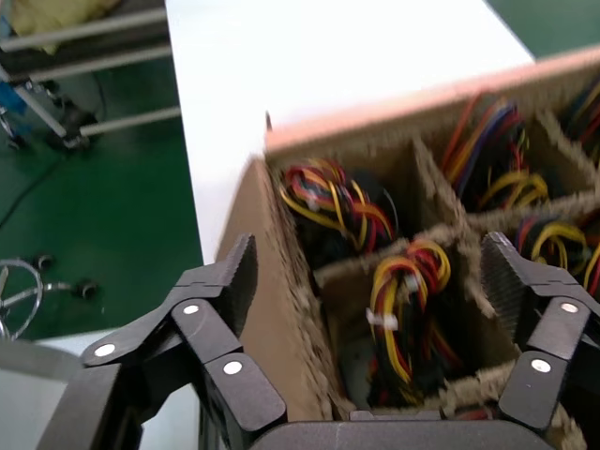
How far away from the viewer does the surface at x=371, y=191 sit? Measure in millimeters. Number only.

241

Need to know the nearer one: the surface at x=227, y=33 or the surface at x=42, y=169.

surface at x=227, y=33

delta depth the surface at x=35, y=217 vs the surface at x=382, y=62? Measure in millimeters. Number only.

947

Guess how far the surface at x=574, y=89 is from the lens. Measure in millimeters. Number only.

263

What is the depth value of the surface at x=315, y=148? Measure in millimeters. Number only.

260

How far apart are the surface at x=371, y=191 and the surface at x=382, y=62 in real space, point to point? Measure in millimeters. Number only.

529

